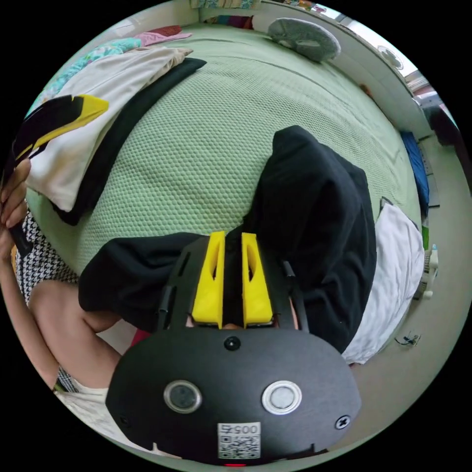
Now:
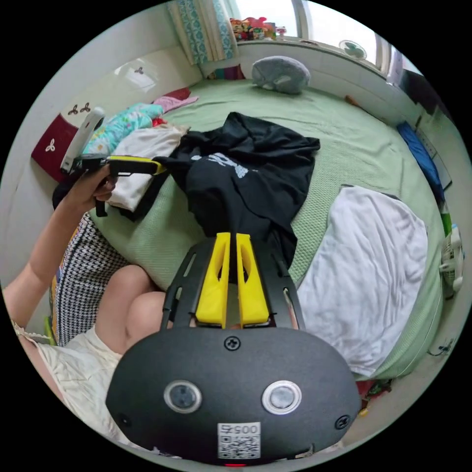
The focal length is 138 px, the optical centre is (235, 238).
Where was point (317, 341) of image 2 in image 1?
on the gripper
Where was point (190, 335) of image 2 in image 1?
on the gripper
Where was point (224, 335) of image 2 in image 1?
on the gripper
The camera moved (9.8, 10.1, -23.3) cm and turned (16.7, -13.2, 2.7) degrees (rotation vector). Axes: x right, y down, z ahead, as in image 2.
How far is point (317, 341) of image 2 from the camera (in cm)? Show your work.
Same point in image 1: it moves with the camera, so can't triangulate
Depth ≈ 4.3 cm
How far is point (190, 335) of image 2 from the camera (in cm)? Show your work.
Same point in image 1: it moves with the camera, so can't triangulate
Depth ≈ 4.7 cm
